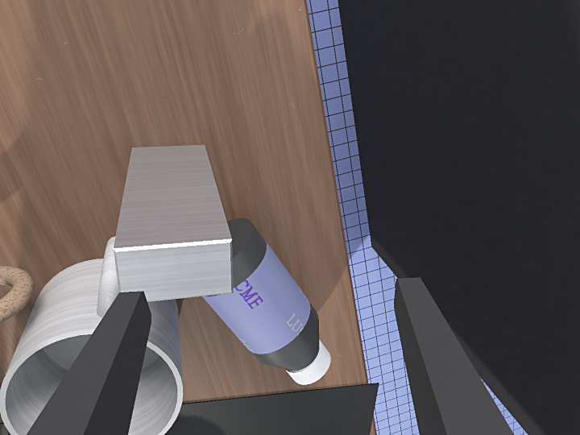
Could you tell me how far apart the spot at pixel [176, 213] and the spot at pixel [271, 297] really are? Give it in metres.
approx. 0.106 metres
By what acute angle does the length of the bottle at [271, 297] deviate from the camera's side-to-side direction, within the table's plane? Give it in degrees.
approx. 59 degrees
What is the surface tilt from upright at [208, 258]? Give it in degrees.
approx. 90 degrees
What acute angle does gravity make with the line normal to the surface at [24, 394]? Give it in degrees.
approx. 90 degrees
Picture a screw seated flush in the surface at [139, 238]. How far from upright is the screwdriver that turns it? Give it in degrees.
approx. 90 degrees
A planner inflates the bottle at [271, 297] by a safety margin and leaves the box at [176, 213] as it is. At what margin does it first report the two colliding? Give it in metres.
approx. 0.028 metres
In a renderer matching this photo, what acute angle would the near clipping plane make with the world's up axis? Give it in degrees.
approx. 63 degrees
